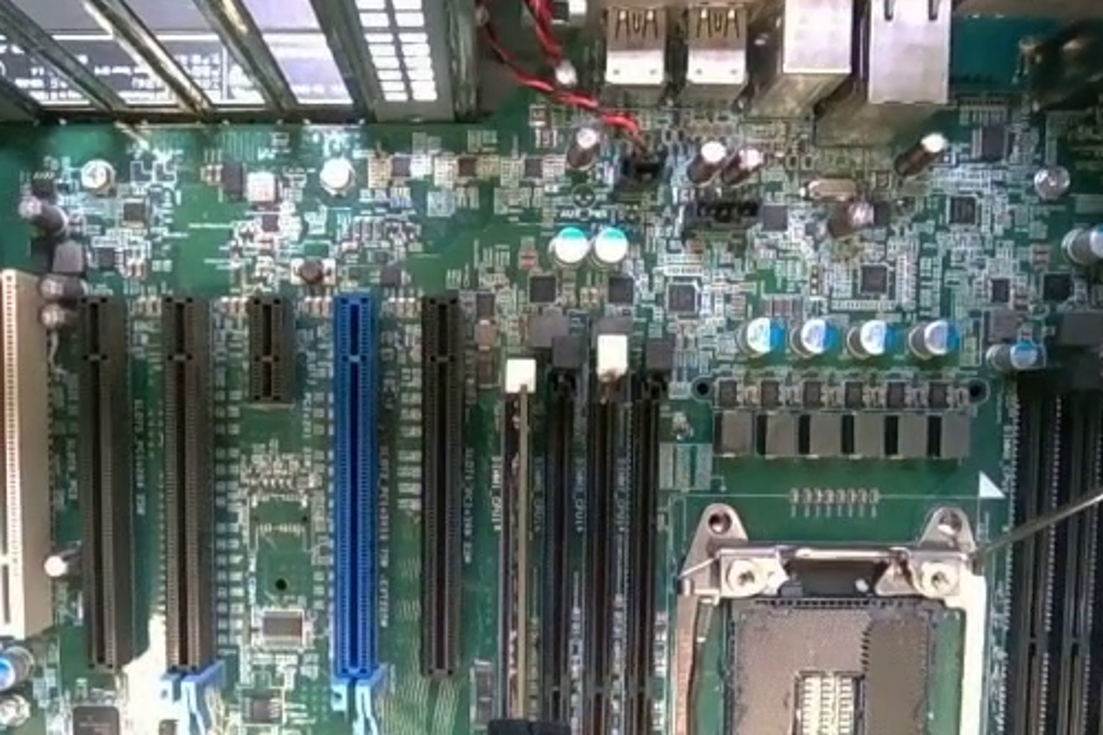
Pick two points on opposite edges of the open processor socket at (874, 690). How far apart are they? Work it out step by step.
True size ≈ 7.6 cm
Edges: (677, 687), (983, 692)
Size in pixels = √((983 − 677)² + (692 − 687)²) = 306 px
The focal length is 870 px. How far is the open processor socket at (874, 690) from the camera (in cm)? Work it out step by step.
Depth = focal length × true size ÷ size in pixels = 870 × 7.6 ÷ 306 = 21.6 cm
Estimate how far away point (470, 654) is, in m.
0.21
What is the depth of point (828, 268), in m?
0.21
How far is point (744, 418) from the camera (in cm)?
20.6
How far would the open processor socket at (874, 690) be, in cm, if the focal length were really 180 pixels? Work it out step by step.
Depth = focal length × true size ÷ size in pixels = 180 × 7.6 ÷ 306 = 4.5 cm
